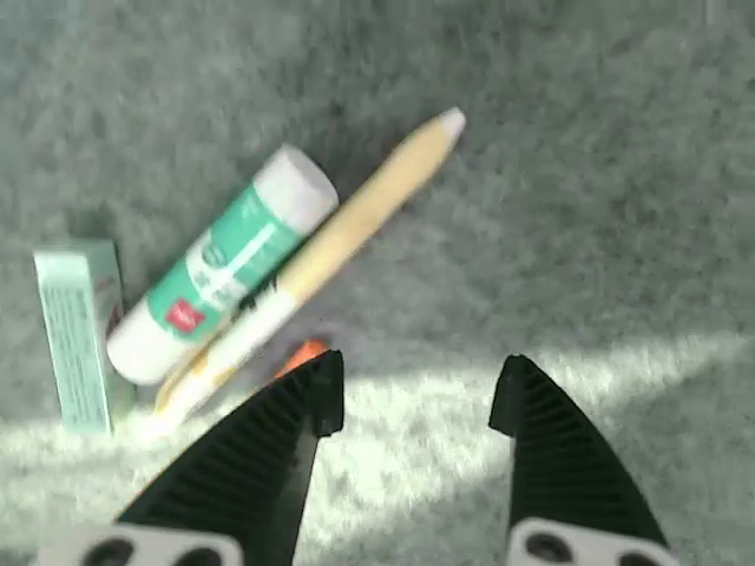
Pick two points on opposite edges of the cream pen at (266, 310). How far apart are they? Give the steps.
Actual size: about 13.3 cm
Endpoints: (159, 420), (461, 113)
Size in the image = sqrt((461 - 159)^2 + (420 - 113)^2) = 431 px
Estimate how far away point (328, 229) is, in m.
0.150
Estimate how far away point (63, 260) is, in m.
0.147
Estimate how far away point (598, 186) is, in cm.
15.0
